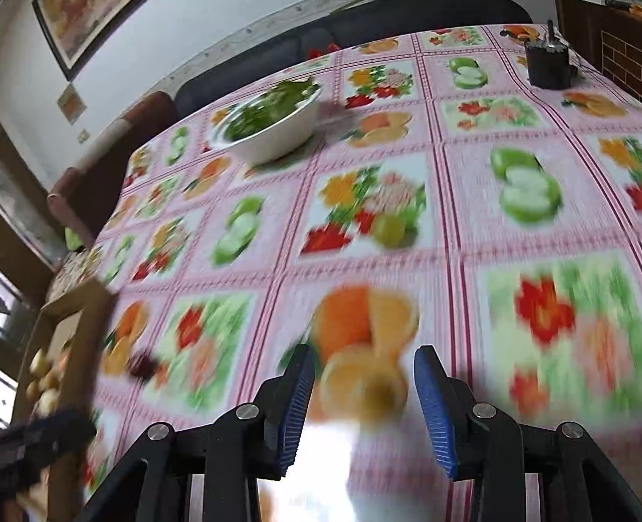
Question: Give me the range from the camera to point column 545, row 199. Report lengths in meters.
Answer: 0.165 m

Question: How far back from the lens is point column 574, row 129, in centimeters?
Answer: 18.7 cm

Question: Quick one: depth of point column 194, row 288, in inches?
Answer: 10.3 in

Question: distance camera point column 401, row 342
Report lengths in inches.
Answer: 6.1 in

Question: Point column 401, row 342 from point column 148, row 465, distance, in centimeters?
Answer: 13.2 cm

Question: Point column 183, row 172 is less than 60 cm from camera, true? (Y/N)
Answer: Y

